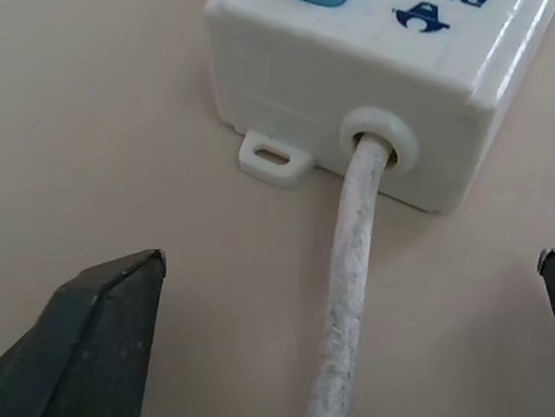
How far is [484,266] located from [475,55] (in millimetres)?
41

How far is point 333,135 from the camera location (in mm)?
121

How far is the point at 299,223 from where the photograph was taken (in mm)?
124

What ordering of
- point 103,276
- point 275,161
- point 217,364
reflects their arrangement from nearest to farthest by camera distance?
point 103,276 < point 217,364 < point 275,161

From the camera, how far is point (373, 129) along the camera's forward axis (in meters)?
0.11

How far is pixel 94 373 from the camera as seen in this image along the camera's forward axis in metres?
0.07

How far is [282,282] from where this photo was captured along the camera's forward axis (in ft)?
0.38

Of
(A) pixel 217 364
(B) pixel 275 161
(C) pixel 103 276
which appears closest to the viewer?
(C) pixel 103 276

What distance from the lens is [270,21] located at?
0.11 metres

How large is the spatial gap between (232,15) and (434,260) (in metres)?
0.06

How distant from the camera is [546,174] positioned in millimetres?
130

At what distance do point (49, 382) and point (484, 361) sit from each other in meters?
0.07

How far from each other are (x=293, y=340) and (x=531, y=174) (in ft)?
0.22

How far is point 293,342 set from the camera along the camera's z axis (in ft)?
0.35

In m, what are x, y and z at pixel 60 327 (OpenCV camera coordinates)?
(-0.025, 0.014, 0.068)

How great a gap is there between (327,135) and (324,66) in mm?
17

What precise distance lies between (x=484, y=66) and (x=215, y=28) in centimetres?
5.2

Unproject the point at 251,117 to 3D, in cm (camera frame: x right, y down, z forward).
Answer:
(-0.6, -2.0, 13.1)

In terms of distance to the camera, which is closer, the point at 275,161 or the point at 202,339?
the point at 202,339

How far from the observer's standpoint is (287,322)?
0.357ft

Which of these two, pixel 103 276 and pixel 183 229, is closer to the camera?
pixel 103 276

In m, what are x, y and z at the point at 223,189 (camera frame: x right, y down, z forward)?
(-0.012, -0.004, 0.130)

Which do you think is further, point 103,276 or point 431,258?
point 431,258
